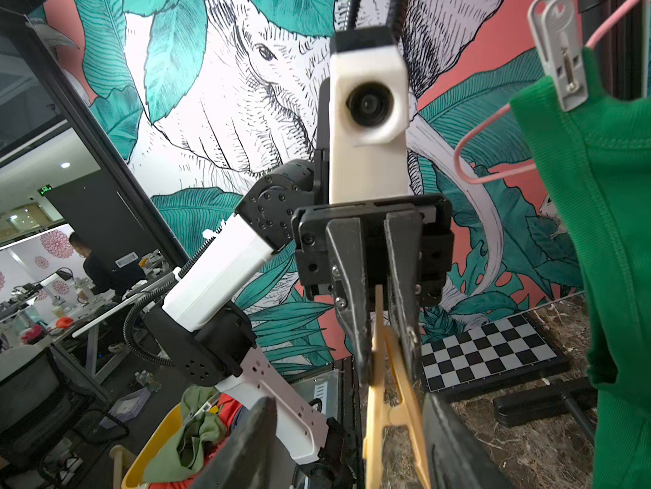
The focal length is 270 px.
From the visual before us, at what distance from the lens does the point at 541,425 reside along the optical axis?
442mm

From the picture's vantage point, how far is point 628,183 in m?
0.153

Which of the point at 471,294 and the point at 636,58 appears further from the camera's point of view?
the point at 471,294

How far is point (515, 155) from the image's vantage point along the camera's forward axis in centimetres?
55.8

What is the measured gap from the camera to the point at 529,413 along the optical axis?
0.452 metres

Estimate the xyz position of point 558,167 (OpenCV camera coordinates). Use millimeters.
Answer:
(146, -45, 162)

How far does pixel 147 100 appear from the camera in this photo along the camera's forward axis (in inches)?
22.79

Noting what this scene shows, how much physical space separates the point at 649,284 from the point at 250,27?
62.4 centimetres

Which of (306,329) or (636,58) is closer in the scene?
(636,58)

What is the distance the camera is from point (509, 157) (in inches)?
22.13

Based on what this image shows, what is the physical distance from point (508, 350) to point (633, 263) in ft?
1.551

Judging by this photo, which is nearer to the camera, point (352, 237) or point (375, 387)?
point (375, 387)

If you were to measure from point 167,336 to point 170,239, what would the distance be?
0.396 m

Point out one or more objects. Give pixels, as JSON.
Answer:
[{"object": "tan clothespin", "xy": [393, 415]}]

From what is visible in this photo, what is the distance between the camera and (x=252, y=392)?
39.2 centimetres

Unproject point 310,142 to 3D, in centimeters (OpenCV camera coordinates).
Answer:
(-2.8, -19.7, 58.1)

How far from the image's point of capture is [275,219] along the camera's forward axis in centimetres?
25.7

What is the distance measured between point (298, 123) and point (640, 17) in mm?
628
